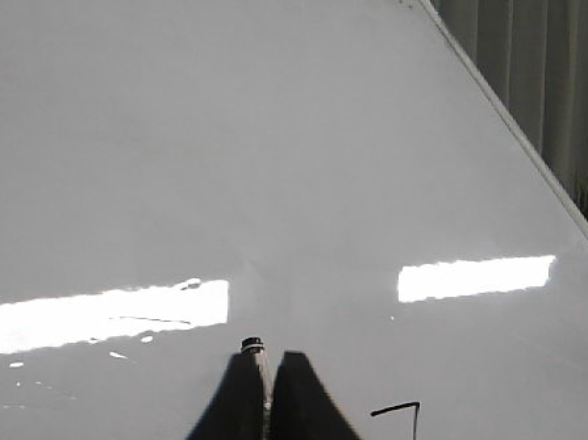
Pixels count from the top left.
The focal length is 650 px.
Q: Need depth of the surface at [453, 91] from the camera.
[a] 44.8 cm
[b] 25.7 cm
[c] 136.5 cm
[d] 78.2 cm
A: d
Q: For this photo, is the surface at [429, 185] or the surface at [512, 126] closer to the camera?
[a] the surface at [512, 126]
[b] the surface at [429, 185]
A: b
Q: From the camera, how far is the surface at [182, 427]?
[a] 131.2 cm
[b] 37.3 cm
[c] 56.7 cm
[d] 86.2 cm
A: b
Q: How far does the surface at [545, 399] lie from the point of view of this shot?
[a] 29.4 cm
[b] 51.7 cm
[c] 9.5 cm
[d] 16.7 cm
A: b
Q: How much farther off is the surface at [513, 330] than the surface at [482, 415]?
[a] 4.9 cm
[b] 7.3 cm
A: b
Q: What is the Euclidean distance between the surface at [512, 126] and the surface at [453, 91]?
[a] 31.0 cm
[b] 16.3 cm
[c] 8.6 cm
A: c
